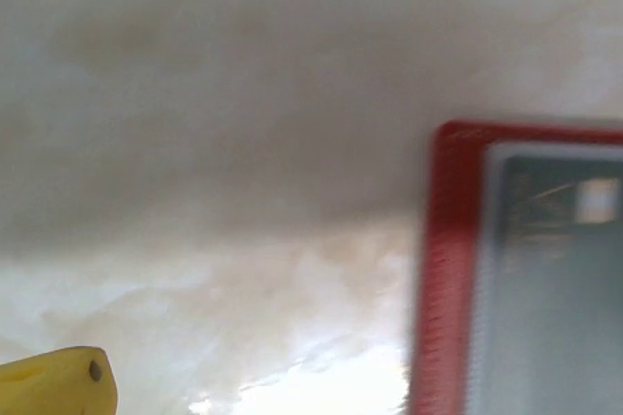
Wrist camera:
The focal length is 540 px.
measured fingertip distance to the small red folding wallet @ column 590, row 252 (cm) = 7.2
